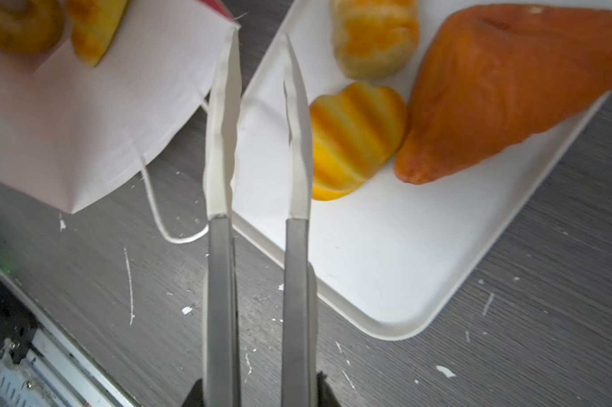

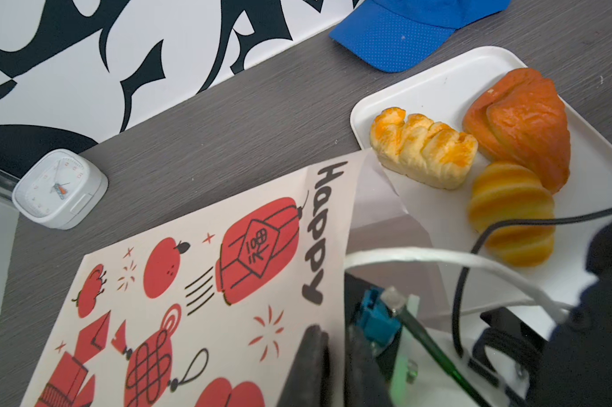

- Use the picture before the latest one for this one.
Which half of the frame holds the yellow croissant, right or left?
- Left.
